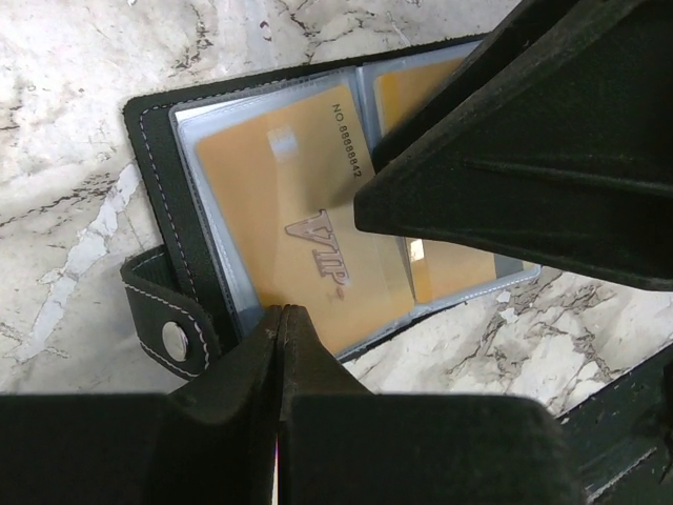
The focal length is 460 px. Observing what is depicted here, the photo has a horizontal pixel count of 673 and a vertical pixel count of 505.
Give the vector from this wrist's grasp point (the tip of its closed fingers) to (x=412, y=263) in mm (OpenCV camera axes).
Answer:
(45, -16, 22)

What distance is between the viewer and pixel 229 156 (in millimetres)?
136

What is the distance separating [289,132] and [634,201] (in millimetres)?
94

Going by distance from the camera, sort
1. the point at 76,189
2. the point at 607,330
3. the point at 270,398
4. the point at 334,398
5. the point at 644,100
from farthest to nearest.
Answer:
the point at 607,330
the point at 76,189
the point at 644,100
the point at 270,398
the point at 334,398

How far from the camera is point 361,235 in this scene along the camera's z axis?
0.157 meters

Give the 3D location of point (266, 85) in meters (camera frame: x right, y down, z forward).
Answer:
(-0.022, -0.052, 0.142)

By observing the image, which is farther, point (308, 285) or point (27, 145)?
point (308, 285)

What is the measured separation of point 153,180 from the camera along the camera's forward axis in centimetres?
12.8

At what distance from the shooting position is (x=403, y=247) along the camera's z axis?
0.167 meters

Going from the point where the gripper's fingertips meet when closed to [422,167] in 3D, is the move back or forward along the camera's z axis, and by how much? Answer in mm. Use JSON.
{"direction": "back", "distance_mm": 28}

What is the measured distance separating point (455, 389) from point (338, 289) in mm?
92

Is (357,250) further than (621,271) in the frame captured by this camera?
Yes

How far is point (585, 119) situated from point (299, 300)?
9.4cm

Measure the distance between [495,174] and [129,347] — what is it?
11.5 centimetres

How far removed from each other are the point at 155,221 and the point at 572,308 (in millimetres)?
215

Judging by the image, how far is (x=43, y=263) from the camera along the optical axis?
0.120 m

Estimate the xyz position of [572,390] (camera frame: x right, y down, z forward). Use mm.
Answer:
(130, 77, 260)

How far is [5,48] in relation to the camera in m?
0.109

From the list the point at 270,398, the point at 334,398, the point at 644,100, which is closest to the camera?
the point at 334,398

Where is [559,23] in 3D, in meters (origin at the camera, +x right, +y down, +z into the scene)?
(0.046, -0.047, 0.097)

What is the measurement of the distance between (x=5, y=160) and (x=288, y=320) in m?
0.085

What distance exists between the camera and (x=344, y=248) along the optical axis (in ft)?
0.510

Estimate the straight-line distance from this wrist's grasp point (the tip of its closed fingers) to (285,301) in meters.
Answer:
0.005

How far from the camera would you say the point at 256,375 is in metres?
0.087

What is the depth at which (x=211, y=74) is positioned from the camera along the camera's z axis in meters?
0.135

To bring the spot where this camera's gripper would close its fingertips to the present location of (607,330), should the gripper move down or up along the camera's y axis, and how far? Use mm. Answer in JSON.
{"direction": "down", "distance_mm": 24}

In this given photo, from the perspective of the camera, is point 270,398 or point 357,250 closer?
point 270,398
